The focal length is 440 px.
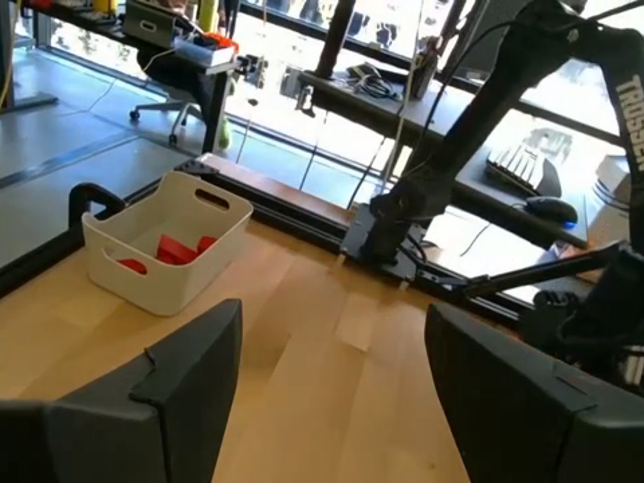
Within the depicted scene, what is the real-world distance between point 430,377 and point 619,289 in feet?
0.749

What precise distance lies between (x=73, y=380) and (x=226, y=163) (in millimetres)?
558

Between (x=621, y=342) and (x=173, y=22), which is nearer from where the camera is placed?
(x=621, y=342)

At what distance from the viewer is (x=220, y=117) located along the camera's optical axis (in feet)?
7.989

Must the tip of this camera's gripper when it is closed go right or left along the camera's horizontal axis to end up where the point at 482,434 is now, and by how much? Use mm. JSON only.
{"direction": "right", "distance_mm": 27}

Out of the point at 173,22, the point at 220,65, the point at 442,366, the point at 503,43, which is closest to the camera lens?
the point at 442,366

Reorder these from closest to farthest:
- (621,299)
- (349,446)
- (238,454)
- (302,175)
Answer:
(238,454)
(349,446)
(621,299)
(302,175)

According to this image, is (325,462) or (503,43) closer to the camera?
(325,462)

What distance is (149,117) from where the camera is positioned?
3349mm

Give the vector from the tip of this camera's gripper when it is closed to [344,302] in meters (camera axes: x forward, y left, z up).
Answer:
(0.517, -0.028, -0.068)

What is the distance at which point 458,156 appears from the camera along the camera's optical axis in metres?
0.613

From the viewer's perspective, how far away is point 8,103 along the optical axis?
2726mm

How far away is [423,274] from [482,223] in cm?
42.8

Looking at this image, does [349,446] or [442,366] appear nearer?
[442,366]

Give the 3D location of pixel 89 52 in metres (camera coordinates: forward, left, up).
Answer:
(3.545, 1.984, 1.606)

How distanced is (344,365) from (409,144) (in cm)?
69.5

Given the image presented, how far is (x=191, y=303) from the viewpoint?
20.45 inches

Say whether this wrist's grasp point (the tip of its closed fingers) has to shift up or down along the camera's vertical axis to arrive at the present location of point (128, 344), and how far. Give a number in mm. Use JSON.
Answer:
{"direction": "down", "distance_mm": 88}

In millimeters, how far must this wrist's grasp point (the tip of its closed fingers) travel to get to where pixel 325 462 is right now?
352

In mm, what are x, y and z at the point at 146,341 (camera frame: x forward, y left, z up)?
(452, 189, -108)

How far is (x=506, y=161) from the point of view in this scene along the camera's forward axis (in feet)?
3.928

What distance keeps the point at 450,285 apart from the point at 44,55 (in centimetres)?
438.1

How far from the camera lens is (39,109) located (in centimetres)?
286.8

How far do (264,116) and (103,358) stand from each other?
3195 mm

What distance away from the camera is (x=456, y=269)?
0.777 meters

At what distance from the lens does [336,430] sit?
1.450 feet

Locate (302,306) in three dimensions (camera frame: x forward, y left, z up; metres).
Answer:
(0.588, 0.028, -0.088)
